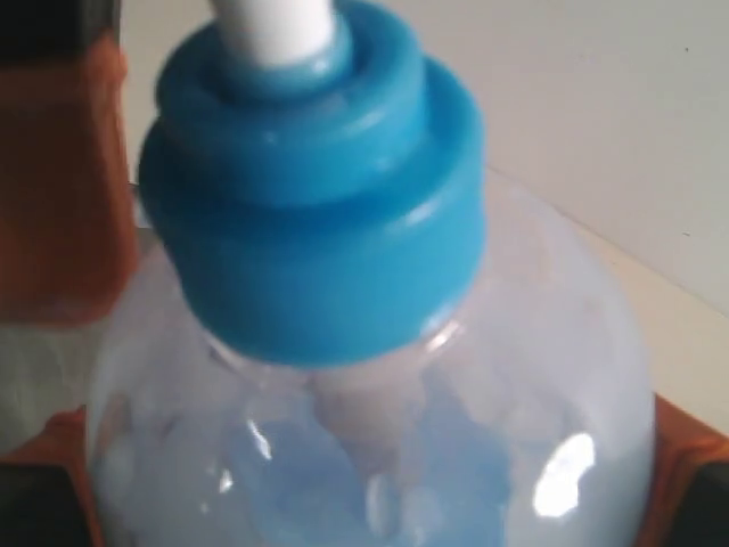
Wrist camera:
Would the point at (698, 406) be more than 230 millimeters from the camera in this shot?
yes
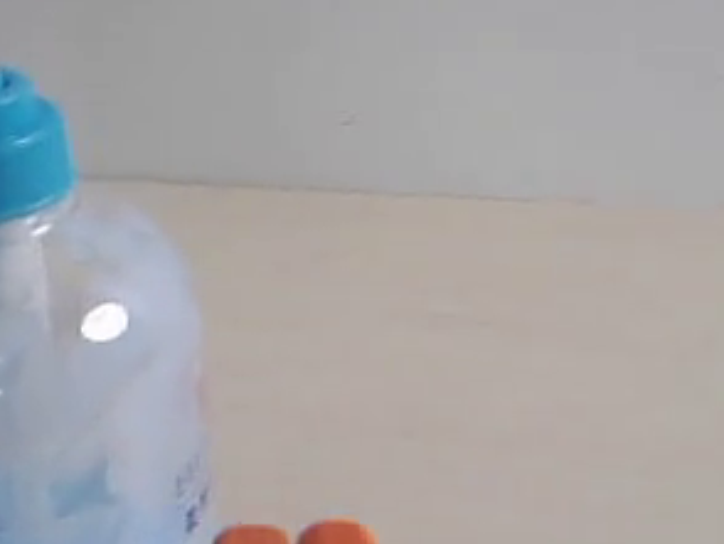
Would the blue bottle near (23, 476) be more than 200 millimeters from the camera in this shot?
yes
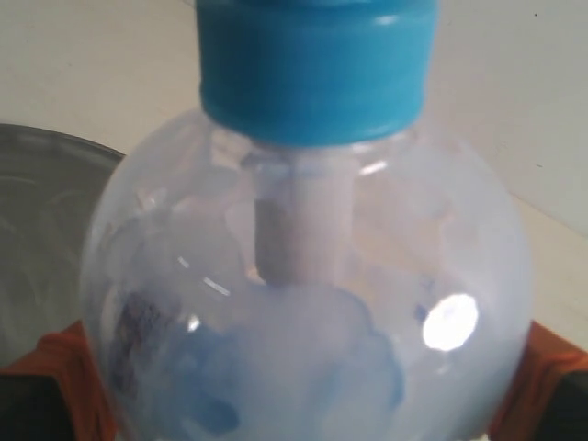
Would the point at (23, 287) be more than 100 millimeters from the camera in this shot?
yes
